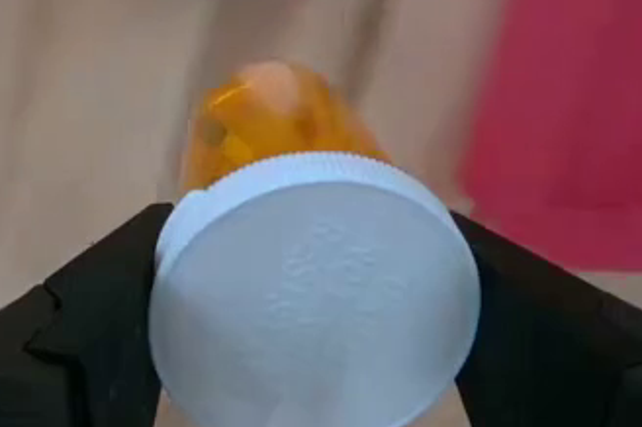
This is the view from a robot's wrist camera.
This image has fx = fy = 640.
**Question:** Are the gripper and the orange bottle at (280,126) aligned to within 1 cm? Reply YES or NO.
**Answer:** NO

